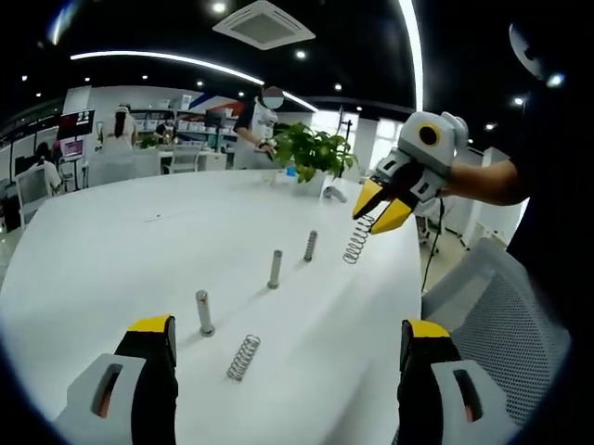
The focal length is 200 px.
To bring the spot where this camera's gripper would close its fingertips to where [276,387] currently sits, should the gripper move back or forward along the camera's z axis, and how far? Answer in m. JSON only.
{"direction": "forward", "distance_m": 0.021}

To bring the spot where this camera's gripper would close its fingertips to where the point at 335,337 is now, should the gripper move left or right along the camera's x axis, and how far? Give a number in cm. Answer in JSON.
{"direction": "right", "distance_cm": 4.6}

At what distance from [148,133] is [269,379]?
202.57 inches

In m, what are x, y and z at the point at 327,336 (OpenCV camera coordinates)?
(0.039, 0.126, 0.205)

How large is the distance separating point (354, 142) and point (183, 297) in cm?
541.0

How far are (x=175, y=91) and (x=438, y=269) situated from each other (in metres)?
6.467

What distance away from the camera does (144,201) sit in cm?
48.5

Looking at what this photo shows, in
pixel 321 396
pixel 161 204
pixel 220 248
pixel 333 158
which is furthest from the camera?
pixel 333 158

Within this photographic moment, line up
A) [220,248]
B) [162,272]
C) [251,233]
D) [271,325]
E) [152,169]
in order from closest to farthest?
[271,325] < [162,272] < [220,248] < [251,233] < [152,169]

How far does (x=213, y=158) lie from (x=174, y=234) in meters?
2.923

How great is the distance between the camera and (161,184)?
694mm

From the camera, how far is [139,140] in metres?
2.566

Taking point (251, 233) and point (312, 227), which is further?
point (312, 227)

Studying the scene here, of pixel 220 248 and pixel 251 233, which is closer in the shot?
pixel 220 248

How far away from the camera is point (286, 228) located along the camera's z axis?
1.604ft

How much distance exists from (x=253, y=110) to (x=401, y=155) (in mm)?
1411

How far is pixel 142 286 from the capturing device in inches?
8.12

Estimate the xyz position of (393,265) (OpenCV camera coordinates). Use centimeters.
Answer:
(22.2, 7.9, 39.6)

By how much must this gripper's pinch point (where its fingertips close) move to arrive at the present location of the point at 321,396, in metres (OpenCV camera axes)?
(0.022, 0.096, 0.017)

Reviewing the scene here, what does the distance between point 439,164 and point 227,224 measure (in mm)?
429

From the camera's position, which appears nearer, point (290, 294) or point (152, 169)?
point (290, 294)

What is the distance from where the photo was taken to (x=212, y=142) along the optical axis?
11.847 ft

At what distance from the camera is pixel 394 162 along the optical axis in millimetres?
211

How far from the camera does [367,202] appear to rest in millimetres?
184

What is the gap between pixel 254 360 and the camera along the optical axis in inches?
6.39

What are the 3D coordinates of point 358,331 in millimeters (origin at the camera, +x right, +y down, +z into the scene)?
(83, 130, 218)

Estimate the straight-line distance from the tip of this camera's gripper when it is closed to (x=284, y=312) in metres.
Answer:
0.127
